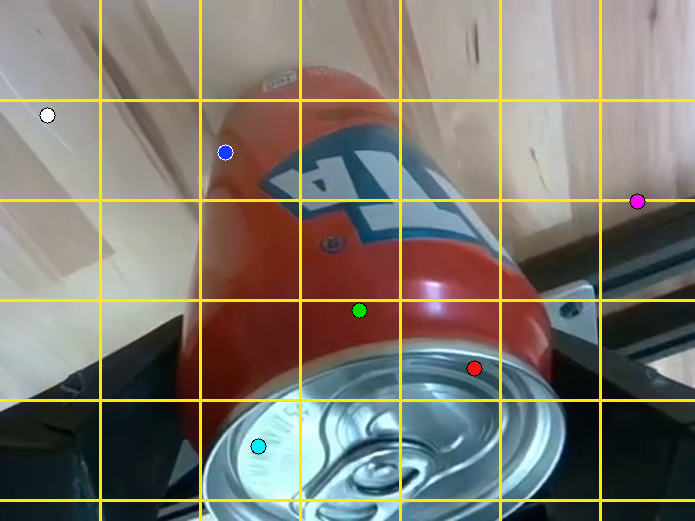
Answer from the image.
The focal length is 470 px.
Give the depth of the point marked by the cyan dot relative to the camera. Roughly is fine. 66mm or so.
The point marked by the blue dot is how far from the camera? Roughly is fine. I'd say 121mm.
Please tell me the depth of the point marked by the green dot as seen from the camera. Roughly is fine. 62mm.
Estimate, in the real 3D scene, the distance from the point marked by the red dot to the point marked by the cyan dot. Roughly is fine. It's about 32mm.
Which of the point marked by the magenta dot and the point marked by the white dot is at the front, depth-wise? The point marked by the white dot.
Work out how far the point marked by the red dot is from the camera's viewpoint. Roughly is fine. Its depth is about 66mm.
